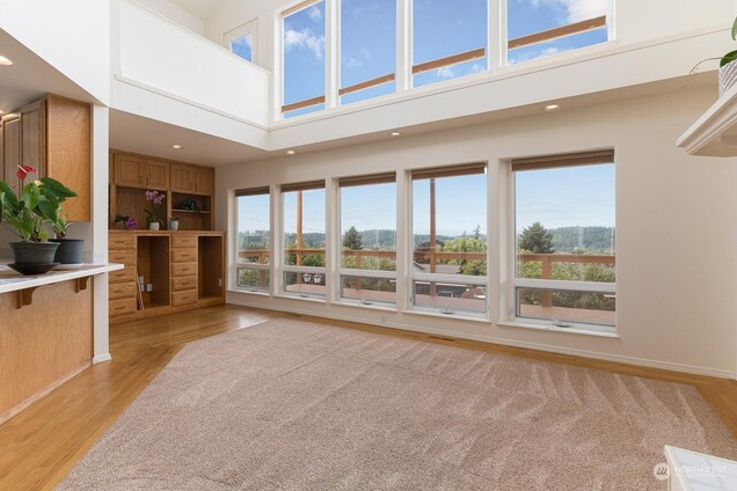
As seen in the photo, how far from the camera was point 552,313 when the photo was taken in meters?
4.02

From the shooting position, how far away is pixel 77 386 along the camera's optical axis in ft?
9.61

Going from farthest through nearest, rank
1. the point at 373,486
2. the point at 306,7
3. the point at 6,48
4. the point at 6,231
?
the point at 306,7, the point at 6,231, the point at 6,48, the point at 373,486

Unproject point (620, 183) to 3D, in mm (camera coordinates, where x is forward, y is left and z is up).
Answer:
(3533, -2393, 589)

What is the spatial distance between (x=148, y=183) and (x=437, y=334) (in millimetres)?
4905

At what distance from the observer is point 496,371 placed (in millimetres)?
3293

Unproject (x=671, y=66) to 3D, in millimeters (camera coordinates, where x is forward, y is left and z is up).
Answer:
(3029, -2467, 1458)

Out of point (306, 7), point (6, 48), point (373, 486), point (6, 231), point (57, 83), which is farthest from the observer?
point (306, 7)

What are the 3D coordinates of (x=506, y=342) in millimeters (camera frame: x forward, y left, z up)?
(4109, -1530, -1068)

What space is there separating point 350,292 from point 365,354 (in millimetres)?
1775

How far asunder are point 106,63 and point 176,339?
2.90 m

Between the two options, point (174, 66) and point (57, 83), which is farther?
point (174, 66)

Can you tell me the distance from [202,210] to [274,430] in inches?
214

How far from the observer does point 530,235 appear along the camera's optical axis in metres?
4.16

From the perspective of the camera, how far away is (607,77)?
10.7ft

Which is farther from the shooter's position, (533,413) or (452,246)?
(452,246)

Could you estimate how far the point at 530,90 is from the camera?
3582mm

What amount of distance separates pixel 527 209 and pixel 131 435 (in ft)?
13.3

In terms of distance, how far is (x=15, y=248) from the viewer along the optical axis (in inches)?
96.8

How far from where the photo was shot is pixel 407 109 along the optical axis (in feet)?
14.1

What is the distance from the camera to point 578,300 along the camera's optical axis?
387 cm

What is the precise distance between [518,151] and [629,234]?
1343 mm

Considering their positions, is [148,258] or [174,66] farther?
[148,258]
